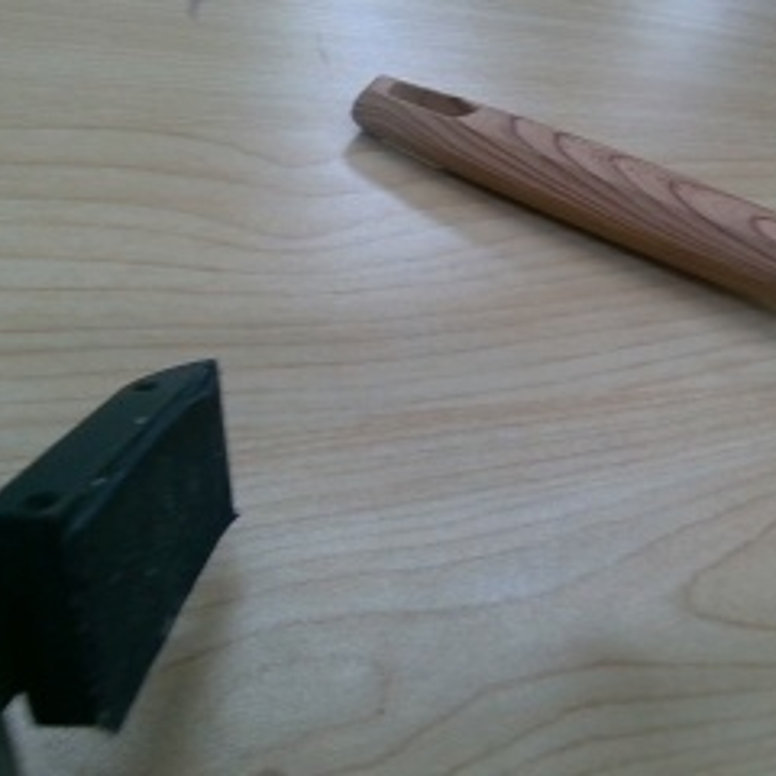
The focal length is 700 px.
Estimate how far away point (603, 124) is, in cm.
20.7
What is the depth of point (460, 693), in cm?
10.4
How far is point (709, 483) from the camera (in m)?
0.14
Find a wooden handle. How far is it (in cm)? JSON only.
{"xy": [661, 215], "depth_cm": 15.9}
